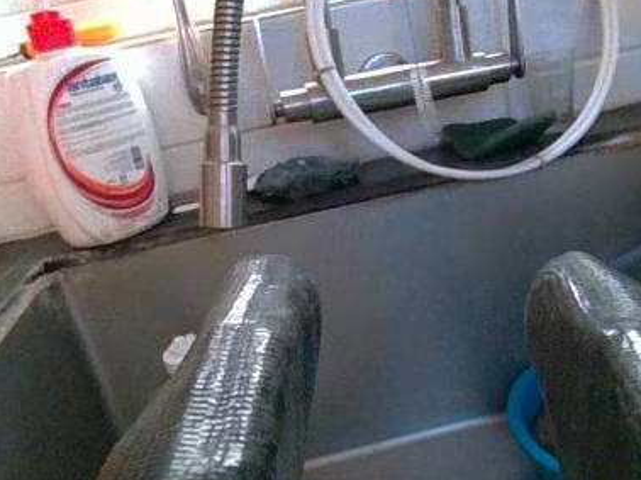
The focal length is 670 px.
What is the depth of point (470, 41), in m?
0.487
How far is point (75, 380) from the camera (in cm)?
45.5
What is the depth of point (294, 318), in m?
0.083
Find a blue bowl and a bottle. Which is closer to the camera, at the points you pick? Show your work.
Blue bowl: pixel (526, 396), depth ≈ 51.9 cm
Bottle: pixel (95, 175), depth ≈ 46.0 cm
Depths: 46.0 < 51.9
Answer: bottle
